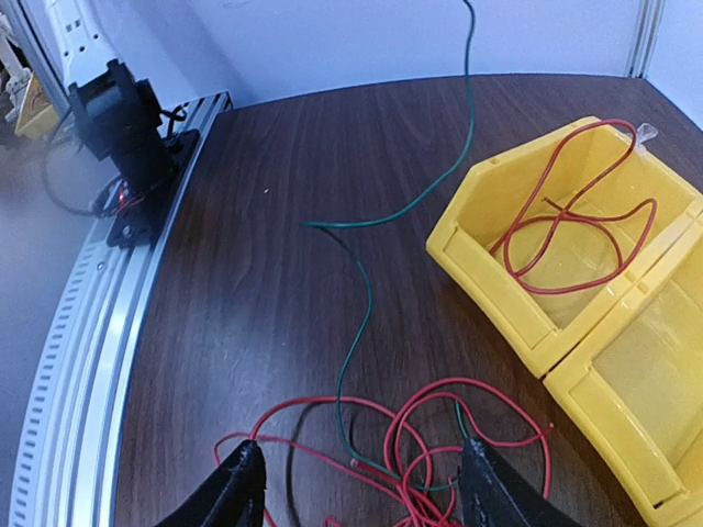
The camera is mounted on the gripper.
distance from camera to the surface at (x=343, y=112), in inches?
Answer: 17.0 in, roughly.
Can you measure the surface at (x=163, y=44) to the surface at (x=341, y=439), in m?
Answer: About 0.573 m.
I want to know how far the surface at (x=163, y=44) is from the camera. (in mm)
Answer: Depth: 447 mm.
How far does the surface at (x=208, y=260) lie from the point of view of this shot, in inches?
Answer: Looks like 12.3 in.
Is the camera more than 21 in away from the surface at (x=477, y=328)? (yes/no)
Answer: no
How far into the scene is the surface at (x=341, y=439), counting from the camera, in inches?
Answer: It's about 8.2 in away.
